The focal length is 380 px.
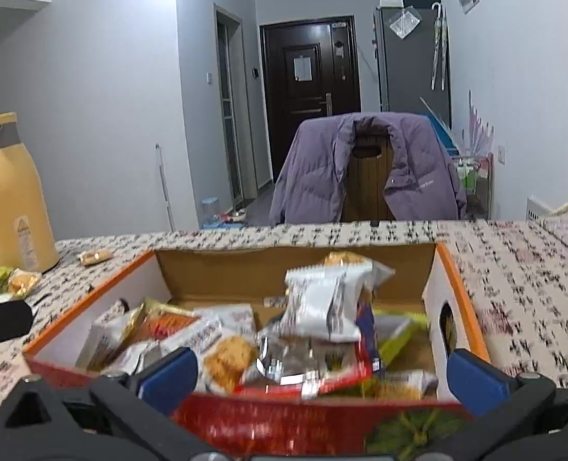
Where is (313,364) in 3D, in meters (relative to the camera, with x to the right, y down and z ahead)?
(0.017, 0.081, 0.221)

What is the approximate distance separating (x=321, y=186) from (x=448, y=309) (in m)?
0.93

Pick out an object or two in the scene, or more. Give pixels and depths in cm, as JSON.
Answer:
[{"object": "box", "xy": [457, 286], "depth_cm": 27.1}]

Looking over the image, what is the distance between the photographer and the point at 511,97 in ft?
4.67

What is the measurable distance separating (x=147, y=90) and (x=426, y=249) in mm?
2820

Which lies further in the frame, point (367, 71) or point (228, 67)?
point (367, 71)

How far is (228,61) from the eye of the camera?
3766 millimetres

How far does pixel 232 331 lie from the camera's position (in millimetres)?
318

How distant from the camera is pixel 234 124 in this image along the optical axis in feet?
12.69

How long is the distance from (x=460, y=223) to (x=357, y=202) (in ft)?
1.97

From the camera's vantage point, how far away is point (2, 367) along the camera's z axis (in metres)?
0.34

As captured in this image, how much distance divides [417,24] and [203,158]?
202.0 centimetres

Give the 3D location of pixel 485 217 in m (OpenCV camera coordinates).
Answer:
(1.102, -0.090, 1.900)

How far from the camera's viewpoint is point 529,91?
4.006 feet

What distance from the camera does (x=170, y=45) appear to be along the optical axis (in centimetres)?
253.7

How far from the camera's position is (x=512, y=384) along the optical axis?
0.08 meters

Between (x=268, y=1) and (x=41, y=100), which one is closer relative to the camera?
(x=41, y=100)

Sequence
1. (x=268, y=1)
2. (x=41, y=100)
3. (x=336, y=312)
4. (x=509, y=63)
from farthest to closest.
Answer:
1. (x=268, y=1)
2. (x=41, y=100)
3. (x=509, y=63)
4. (x=336, y=312)
